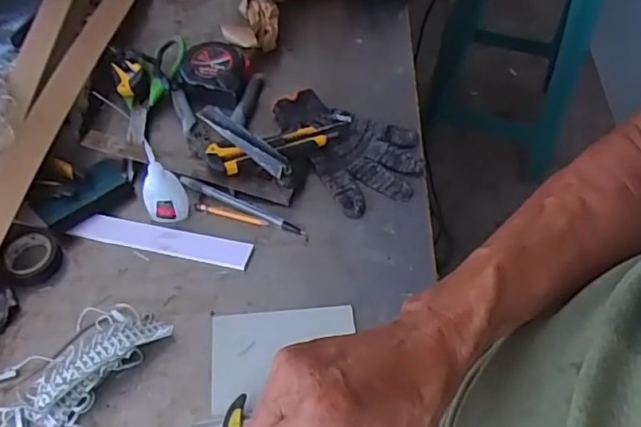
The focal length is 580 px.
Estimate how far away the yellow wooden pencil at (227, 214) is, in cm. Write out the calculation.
Opposite edges: (195, 205), (268, 224)
True size across the line of sight ~ 8.4 cm
Apparent size = sqrt((268 - 195)**2 + (224 - 205)**2) = 75 px
Depth = focal length * true size / apparent size = 580 * 8.4 / 75 = 65.0 cm
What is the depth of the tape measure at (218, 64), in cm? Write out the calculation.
Opposite edges: (180, 69), (247, 69)
True size across the line of sight ~ 8.6 cm
Apparent size = 247 - 180 = 67 px
Depth = focal length * true size / apparent size = 580 * 8.6 / 67 = 74.4 cm
